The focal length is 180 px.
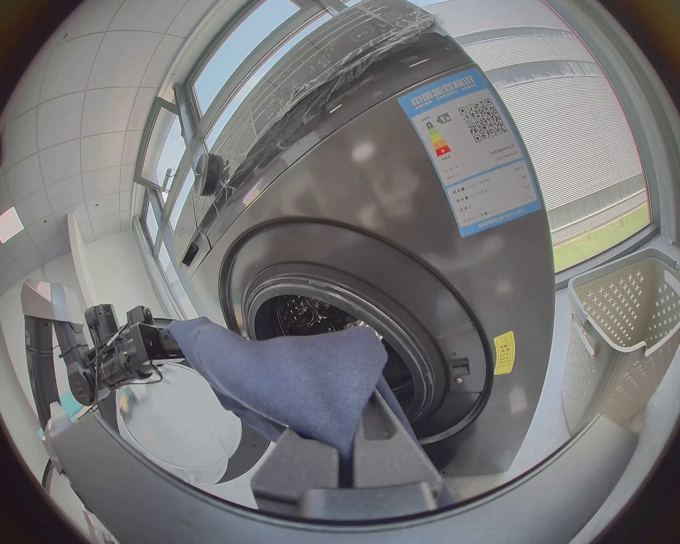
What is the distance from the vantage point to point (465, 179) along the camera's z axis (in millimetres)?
102

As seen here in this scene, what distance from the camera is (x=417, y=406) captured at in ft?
0.68

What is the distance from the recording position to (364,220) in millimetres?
147

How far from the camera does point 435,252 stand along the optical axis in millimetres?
132

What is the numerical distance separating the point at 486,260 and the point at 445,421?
0.25m

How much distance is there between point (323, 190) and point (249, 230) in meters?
0.11

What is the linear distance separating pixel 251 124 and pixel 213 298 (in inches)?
13.19

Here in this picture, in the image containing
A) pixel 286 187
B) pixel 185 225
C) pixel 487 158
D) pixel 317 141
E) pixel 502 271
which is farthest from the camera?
pixel 185 225

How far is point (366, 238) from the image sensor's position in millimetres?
153

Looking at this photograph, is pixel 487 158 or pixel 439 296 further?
pixel 439 296

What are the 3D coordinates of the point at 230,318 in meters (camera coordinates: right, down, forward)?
(-0.229, 0.097, 0.340)

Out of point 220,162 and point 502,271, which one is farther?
point 220,162

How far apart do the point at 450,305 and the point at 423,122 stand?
144mm

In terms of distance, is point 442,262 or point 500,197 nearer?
point 500,197

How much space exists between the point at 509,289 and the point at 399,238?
99 millimetres

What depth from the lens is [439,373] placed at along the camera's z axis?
175 mm

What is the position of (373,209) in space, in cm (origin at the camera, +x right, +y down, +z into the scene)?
(2.6, -4.9, 13.9)

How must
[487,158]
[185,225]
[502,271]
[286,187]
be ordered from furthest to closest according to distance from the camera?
[185,225] > [286,187] > [502,271] > [487,158]

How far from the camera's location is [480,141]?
8.7cm

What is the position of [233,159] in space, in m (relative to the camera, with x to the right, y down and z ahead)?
(-0.123, -0.129, 0.173)

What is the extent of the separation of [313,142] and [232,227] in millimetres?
155

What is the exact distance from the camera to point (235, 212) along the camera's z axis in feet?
0.67

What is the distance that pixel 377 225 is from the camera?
0.14 m
